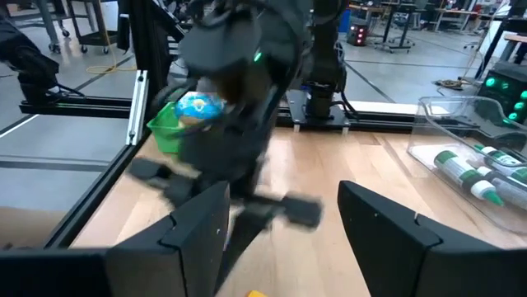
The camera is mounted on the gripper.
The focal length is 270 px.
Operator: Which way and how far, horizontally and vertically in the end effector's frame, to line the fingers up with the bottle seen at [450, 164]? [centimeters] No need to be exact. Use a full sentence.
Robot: In gripper coordinates, pointing the fingers straight at the bottle seen at [450, 164] calls for a shift of 29 centimeters to the right and 12 centimeters down.
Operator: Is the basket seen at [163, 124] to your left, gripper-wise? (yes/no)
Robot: Yes.
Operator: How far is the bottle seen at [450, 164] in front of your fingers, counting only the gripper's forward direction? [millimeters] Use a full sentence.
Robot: Only counting the approach direction, the bottle seen at [450, 164] is forward of the fingertip plane by 293 millimeters.
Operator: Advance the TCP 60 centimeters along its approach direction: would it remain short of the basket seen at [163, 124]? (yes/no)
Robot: No.
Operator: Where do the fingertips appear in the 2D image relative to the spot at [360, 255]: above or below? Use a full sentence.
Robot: The fingertips appear above the spot at [360, 255] in the 2D image.
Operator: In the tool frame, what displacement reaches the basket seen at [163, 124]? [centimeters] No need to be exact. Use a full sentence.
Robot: The hand-frame displacement from the fingertips to the basket seen at [163, 124] is 18 centimeters to the left, 7 centimeters down and 35 centimeters forward.
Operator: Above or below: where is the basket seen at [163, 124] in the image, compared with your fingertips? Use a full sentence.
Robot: The basket seen at [163, 124] appears above the fingertips in the image.
